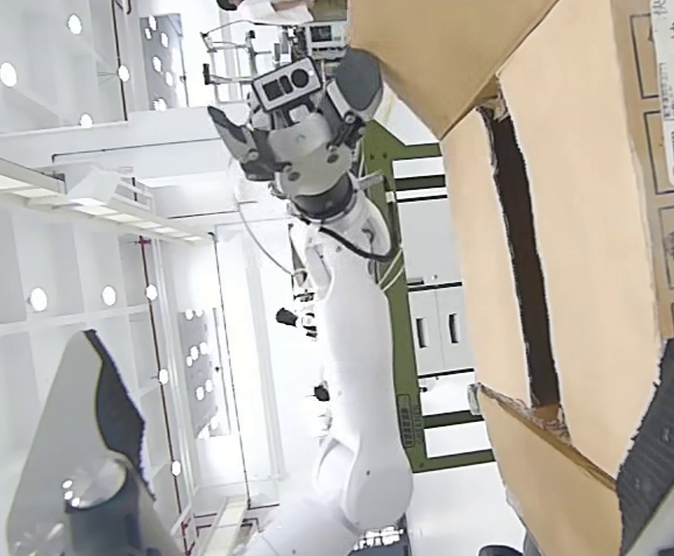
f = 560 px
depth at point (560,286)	11.9 in.
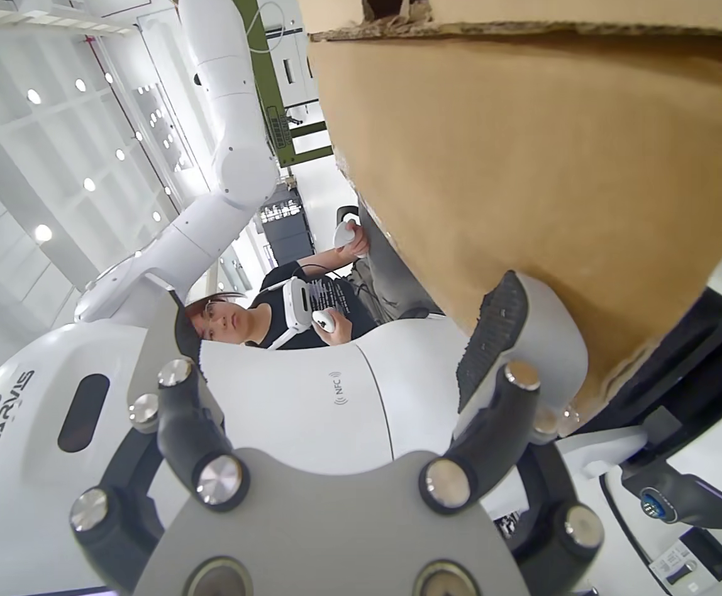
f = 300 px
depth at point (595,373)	3.9 in.
